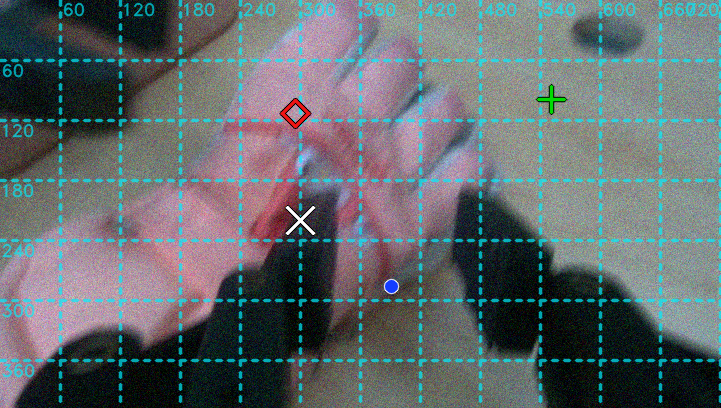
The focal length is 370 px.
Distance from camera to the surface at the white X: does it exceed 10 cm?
no
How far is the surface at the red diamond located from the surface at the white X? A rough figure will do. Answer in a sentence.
From the surface at the red diamond to the surface at the white X it is 6 cm.
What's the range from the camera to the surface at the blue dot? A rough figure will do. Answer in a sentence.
The range from the camera to the surface at the blue dot is 17 cm.
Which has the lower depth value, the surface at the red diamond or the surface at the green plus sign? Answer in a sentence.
From the camera's viewpoint, the closer of the surface at the red diamond and the surface at the green plus sign is the surface at the red diamond.
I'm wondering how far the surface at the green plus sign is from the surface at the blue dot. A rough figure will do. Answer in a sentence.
A string stretched from the surface at the blue dot to the surface at the green plus sign would measure 18 cm.
